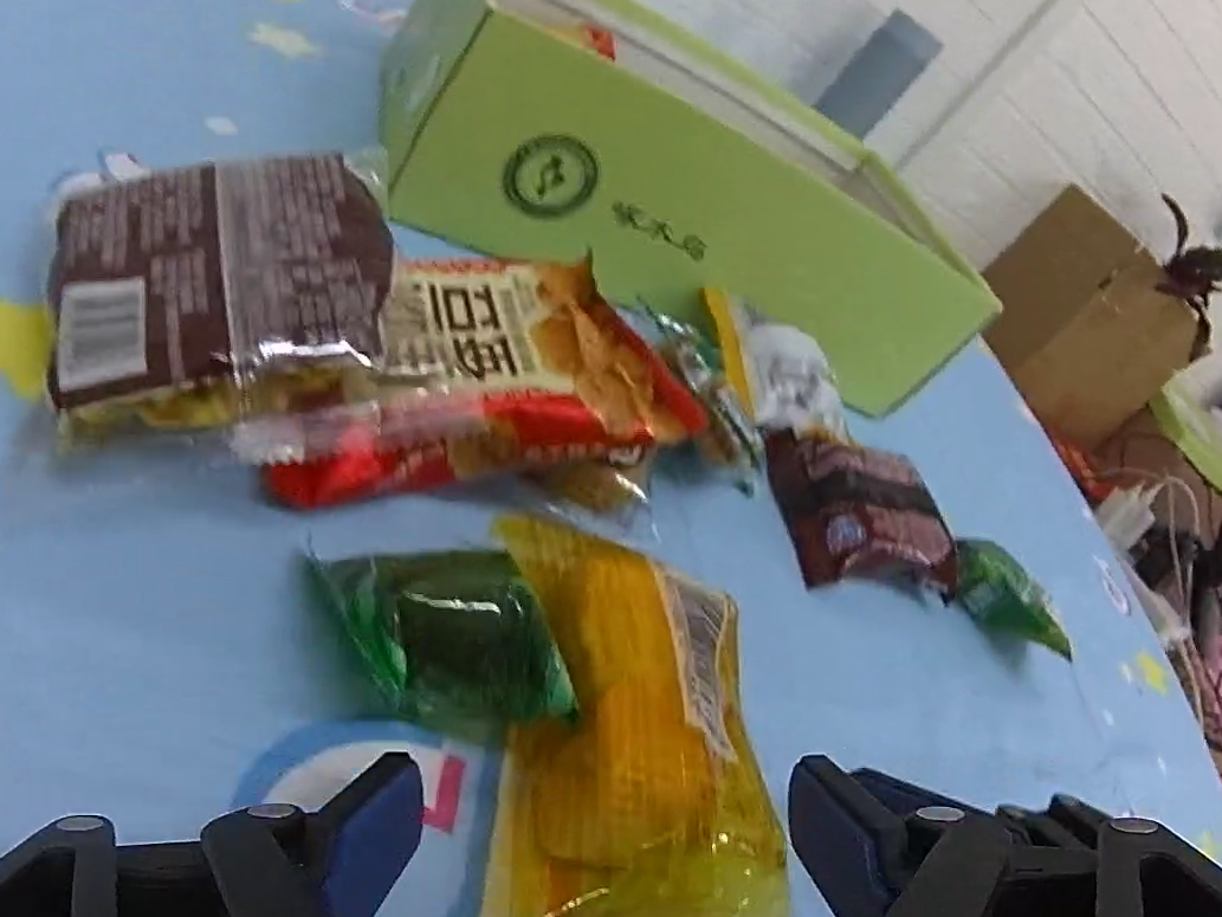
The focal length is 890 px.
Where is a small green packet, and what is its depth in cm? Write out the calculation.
Position in the image: (450, 635)
Opposite edges: (439, 552), (444, 725)
Apparent span = sqrt((444 - 439)^2 + (725 - 552)^2) = 173 px
True span: about 3.6 cm
Depth = focal length * true span / apparent span = 890 * 3.6 / 173 = 18.5 cm
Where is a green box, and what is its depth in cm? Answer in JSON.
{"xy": [666, 166], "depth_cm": 30.6}
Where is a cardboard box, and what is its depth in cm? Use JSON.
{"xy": [1086, 336], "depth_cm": 93.5}
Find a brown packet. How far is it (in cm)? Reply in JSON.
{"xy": [857, 508], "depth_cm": 32.3}
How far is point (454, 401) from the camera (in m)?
0.209
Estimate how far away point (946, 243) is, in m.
0.425
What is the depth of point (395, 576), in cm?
17.7
